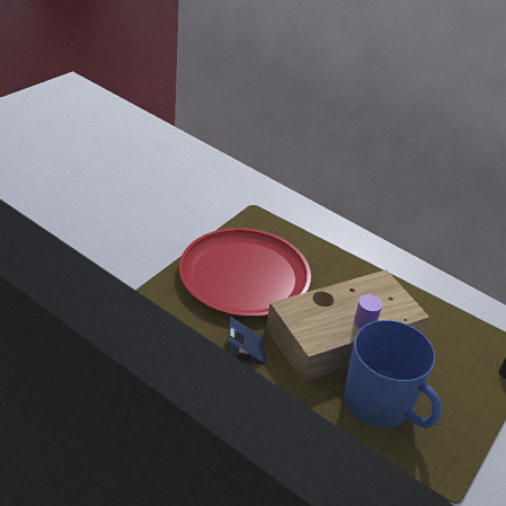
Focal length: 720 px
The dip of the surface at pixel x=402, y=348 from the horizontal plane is 87 deg.
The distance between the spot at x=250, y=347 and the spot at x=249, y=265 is 16.5 cm.
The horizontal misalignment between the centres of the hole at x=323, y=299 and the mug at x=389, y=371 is 13.4 cm.
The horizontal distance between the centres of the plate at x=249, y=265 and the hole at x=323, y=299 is 12.5 cm.
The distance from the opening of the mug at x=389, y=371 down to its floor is 7.8 cm.
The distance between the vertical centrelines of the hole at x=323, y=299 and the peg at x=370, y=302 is 6.1 cm.
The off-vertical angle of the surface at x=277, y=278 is 90 deg.
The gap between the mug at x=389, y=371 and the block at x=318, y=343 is 1.3 cm.
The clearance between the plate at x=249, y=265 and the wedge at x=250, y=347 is 2.5 cm.
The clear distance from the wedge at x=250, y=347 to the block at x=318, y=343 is 1.0 cm.
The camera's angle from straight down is 50 deg.
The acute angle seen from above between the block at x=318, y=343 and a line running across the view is 27 deg.
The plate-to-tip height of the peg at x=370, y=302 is 3.4 cm.
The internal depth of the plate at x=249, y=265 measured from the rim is 1.1 cm.
